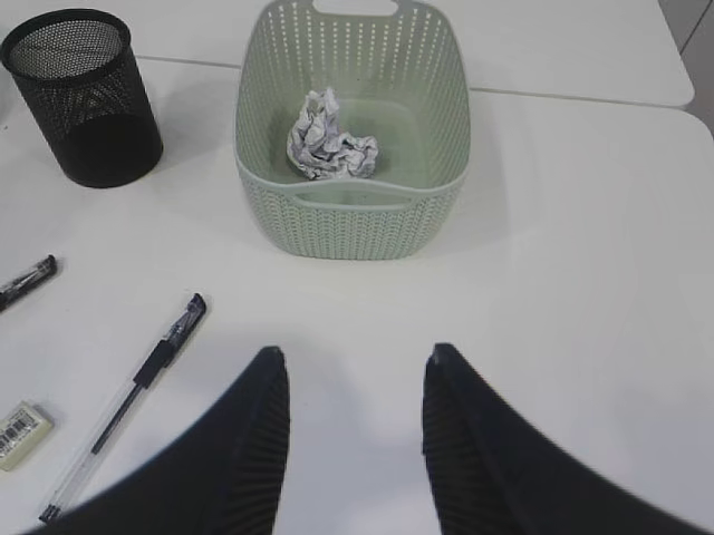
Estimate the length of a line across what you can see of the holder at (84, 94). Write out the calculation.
Physical span ≈ 8.0 cm
Edges: (37, 125), (137, 68)
Apparent span = √((137 - 37)² + (125 - 68)²) = 115 px
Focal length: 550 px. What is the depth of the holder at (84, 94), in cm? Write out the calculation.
Distance = focal length × physical span / apparent span = 550 × 8.0 / 115 = 38.3 cm
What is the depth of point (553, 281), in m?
0.395
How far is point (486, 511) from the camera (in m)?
0.072
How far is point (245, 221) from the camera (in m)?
0.420
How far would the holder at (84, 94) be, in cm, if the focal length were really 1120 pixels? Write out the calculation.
Distance = focal length × physical span / apparent span = 1120 × 8.0 / 115 = 77.9 cm
